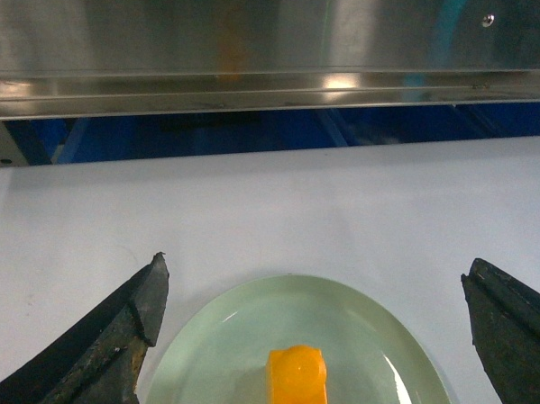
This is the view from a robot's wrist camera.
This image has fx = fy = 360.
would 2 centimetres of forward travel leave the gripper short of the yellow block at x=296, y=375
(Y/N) Y
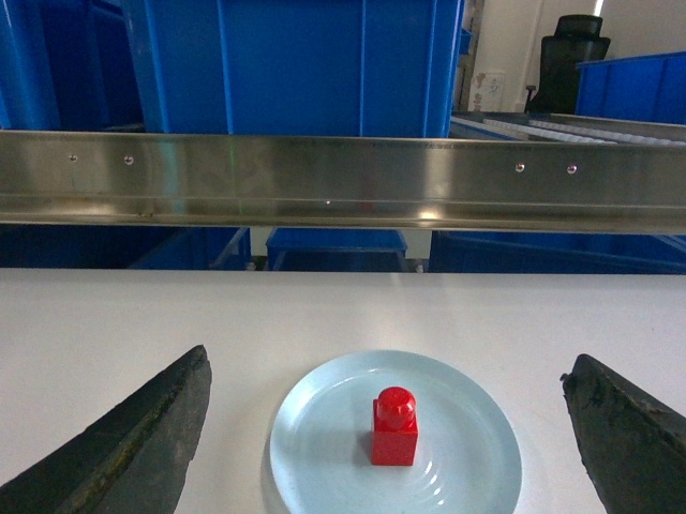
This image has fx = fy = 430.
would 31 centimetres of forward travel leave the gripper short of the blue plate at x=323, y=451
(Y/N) N
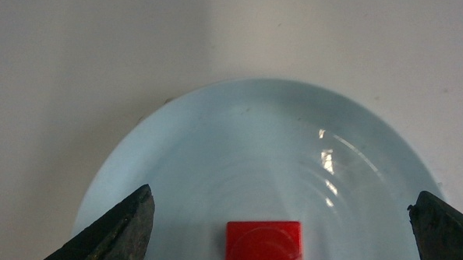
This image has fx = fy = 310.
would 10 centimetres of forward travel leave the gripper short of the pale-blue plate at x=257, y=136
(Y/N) N
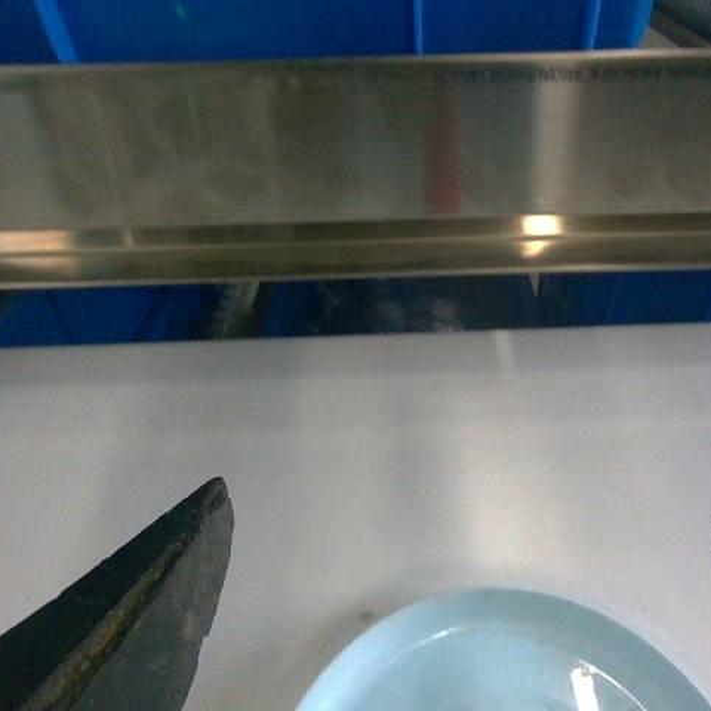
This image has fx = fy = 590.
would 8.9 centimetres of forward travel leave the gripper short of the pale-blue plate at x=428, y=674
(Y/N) N
